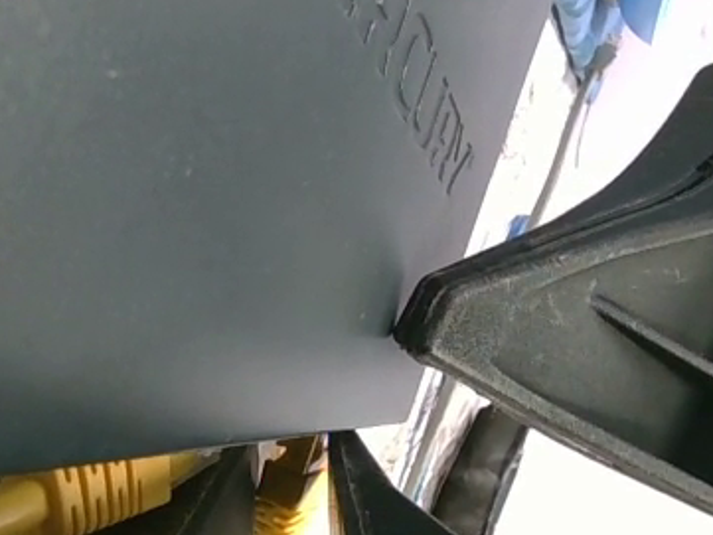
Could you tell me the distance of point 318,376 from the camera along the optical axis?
0.101 m

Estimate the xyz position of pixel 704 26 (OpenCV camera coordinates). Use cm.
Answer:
(26.6, -18.4, 62.9)

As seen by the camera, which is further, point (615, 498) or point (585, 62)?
point (615, 498)

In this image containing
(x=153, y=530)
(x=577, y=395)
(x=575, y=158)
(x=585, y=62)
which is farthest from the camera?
(x=575, y=158)

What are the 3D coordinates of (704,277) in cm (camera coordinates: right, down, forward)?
(7.0, 0.2, 15.9)

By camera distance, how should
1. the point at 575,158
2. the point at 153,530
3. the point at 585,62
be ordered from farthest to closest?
the point at 575,158 → the point at 585,62 → the point at 153,530

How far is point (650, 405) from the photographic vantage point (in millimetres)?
157

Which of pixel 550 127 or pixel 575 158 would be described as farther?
pixel 575 158

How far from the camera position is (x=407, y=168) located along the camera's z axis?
110 mm

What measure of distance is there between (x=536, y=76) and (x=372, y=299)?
27.7cm

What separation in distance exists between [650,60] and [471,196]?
1.796 ft

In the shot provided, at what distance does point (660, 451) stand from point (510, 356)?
0.049 metres

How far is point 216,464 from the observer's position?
0.118 metres

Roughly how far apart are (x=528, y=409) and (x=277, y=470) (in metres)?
0.055

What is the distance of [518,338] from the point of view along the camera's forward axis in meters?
0.135

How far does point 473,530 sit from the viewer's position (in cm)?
46.5

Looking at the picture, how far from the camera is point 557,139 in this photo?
1.723 feet

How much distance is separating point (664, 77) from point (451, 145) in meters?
0.573

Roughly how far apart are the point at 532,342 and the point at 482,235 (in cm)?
22.2

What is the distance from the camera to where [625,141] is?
65.3 centimetres

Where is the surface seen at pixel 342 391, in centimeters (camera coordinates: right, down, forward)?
(-0.2, 1.9, 11.5)

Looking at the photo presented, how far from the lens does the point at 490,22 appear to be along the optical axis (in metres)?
0.130

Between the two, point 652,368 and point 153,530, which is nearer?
point 153,530
